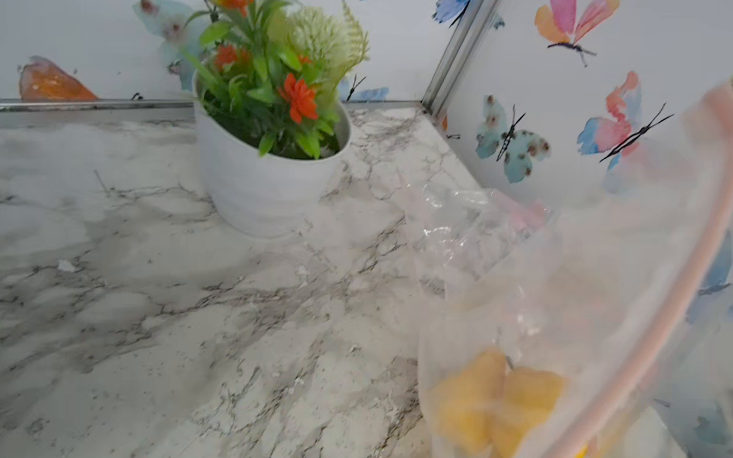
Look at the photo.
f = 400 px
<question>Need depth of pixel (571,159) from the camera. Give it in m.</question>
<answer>0.579 meters</answer>
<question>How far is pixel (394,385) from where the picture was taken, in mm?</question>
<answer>379 millimeters</answer>
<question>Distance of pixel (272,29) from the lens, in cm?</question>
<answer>31.7 centimeters</answer>
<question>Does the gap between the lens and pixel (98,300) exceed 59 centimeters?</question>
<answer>nope</answer>
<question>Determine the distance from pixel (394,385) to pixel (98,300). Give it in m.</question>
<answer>0.248 meters</answer>
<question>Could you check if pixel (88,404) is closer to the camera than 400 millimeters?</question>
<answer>yep</answer>
